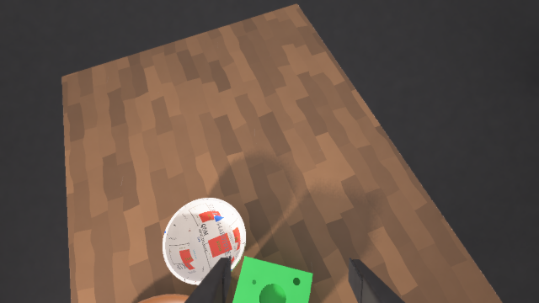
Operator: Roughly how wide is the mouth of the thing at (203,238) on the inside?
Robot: 101 millimetres
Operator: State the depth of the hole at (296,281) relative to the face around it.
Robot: 7 millimetres
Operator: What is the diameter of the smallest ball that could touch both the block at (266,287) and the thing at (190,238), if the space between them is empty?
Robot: 7 millimetres
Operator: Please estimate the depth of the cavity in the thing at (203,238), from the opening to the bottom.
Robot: 42 millimetres
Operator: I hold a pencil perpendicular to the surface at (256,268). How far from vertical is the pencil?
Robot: 0 degrees
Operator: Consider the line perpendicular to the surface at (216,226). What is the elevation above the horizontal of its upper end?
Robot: 90 degrees
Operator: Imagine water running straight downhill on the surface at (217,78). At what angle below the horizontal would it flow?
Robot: 0 degrees
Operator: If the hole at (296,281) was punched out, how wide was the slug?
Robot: 8 millimetres
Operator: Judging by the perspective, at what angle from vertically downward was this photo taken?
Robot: 27 degrees
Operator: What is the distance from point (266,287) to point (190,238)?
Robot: 138 millimetres
